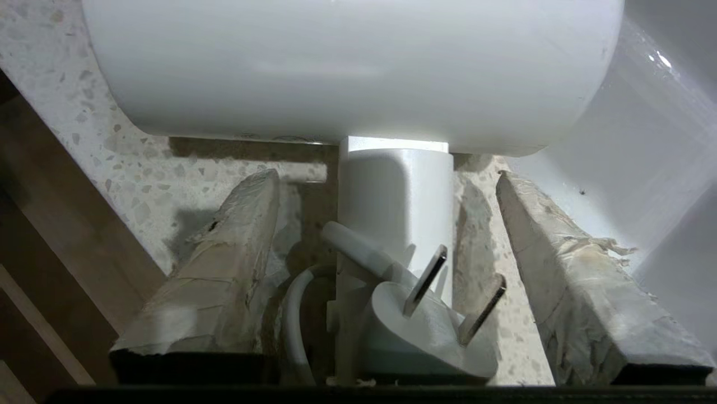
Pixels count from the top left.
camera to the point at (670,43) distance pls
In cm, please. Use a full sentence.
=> Measured from the camera, the point at (670,43) is 30 centimeters away.
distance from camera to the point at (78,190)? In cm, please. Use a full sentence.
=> Relative to the camera, the point at (78,190) sits at a depth of 61 centimeters.
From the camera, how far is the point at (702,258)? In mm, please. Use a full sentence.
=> The range from the camera to the point at (702,258) is 243 millimeters.
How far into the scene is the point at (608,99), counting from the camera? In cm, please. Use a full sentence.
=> The camera is separated from the point at (608,99) by 31 centimeters.
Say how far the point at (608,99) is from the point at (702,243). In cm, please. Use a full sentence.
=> The real-world distance between the point at (608,99) and the point at (702,243) is approximately 13 centimeters.
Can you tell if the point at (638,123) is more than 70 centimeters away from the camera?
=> no
